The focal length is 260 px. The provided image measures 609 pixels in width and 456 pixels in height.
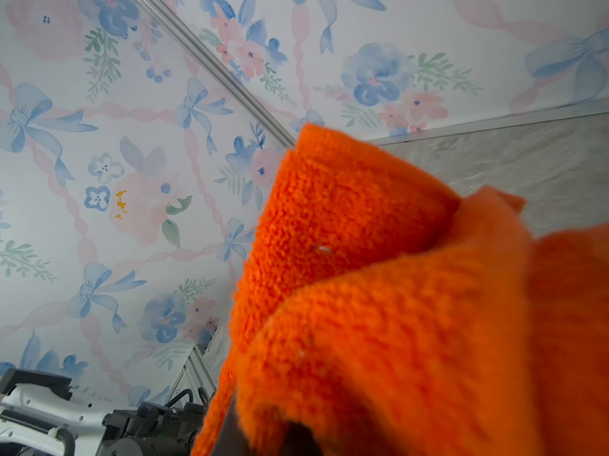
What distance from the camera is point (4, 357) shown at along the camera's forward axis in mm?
509

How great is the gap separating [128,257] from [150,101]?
405 mm

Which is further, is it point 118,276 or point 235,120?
point 235,120

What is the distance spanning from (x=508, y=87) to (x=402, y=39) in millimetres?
190

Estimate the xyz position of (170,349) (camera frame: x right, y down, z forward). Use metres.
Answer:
(-0.425, 0.358, 0.754)

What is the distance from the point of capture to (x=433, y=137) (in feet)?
1.93

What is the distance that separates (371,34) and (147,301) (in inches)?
32.02

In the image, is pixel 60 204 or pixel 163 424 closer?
pixel 163 424

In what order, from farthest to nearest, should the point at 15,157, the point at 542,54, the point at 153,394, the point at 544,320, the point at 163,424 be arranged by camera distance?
the point at 153,394
the point at 15,157
the point at 542,54
the point at 163,424
the point at 544,320

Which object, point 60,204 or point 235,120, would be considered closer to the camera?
point 60,204

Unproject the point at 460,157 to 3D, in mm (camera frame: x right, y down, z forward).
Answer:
(286, -123, 526)

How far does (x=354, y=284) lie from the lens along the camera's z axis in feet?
0.21

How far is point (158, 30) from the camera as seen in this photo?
25.06 inches

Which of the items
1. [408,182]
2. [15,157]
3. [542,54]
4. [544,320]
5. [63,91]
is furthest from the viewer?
[63,91]

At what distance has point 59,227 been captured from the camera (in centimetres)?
54.1

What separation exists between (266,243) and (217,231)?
77.9cm

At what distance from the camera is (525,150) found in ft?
1.51

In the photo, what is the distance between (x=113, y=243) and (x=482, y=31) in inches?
33.69

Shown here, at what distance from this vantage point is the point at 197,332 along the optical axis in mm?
803

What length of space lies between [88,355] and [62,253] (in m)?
0.27

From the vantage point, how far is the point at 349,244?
0.08 m

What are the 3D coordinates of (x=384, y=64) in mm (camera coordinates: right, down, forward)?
(151, -302, 531)

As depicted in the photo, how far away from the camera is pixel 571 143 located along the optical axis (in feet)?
1.40
